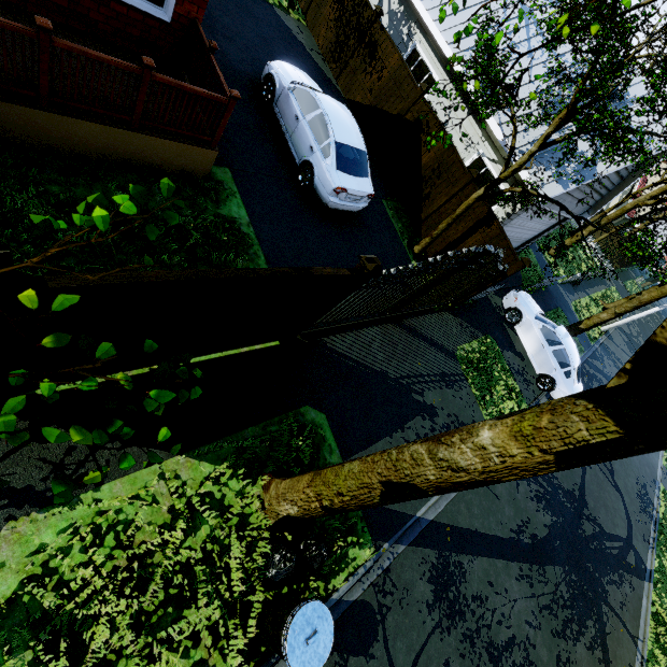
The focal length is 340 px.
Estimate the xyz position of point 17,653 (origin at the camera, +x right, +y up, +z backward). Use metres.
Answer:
(-2.90, -2.94, -3.20)

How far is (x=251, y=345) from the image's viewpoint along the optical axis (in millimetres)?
5936

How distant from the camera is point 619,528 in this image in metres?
12.1

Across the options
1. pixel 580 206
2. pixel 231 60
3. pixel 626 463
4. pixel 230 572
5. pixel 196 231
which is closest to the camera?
pixel 230 572

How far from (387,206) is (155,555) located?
34.9 ft

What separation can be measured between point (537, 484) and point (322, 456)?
25.4 feet

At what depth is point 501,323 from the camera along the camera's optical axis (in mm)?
13195

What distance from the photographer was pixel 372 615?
18.1 ft

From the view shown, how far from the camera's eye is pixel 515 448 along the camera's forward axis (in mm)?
2426

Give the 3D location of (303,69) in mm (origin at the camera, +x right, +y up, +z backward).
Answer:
(-1009, 9027, -11735)

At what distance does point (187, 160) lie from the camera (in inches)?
248

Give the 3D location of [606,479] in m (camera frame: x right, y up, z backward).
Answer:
(10.56, -5.64, -13.25)

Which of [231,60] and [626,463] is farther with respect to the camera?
[626,463]

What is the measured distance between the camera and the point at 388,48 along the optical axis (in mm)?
11293

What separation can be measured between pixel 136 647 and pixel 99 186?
20.2 feet

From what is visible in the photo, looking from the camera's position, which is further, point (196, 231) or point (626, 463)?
point (626, 463)

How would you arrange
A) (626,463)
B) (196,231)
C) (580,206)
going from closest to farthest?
(196,231)
(580,206)
(626,463)

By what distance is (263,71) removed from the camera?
10023 millimetres

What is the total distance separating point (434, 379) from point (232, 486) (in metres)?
5.83

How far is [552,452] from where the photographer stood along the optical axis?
2.24m

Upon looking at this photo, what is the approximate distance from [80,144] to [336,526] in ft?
23.7

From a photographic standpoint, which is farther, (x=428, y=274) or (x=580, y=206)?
(x=580, y=206)

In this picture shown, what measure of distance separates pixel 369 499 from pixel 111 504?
3010 millimetres
